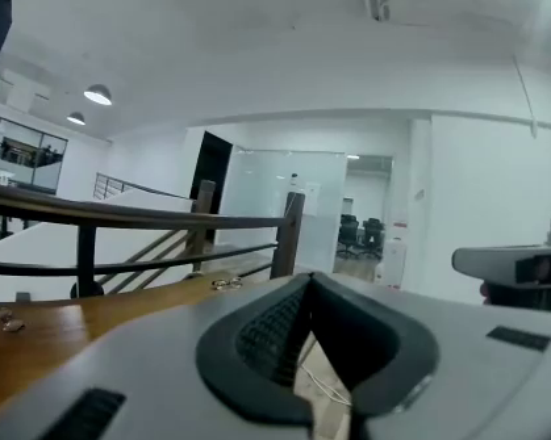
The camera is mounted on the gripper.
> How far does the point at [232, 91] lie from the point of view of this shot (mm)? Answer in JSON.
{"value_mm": 2385}
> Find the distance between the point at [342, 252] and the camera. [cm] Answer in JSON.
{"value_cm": 548}
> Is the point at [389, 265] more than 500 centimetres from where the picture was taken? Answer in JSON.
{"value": false}
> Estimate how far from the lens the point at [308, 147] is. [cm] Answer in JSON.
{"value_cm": 382}
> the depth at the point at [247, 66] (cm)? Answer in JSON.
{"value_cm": 226}
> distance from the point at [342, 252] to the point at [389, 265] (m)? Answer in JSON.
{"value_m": 2.92}
